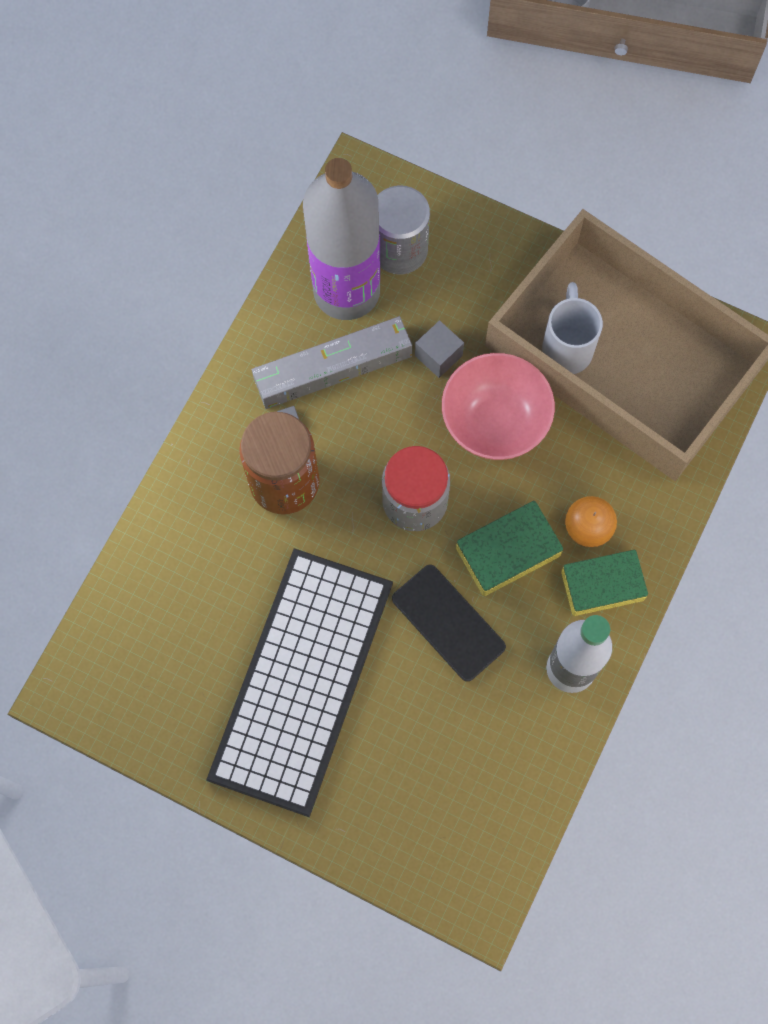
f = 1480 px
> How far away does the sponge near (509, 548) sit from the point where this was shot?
1.81m
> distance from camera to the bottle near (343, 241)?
1.72m
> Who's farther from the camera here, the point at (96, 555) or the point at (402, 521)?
the point at (96, 555)
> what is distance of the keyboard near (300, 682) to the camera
1.79m
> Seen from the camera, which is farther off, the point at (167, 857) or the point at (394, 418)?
the point at (167, 857)
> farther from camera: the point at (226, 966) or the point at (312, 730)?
the point at (226, 966)
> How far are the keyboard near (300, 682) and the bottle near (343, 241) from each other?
0.53m
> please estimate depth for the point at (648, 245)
3.01m
